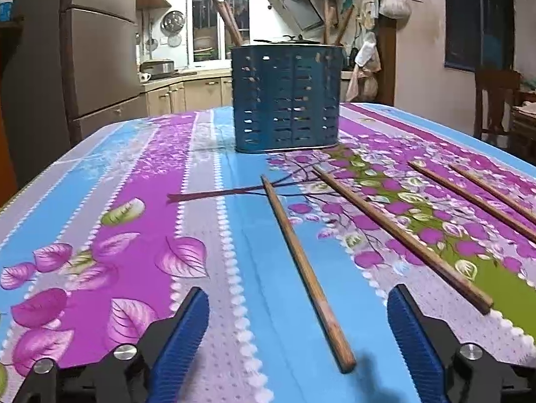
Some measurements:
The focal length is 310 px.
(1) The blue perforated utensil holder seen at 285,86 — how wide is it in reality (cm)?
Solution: Maybe 14.0 centimeters.
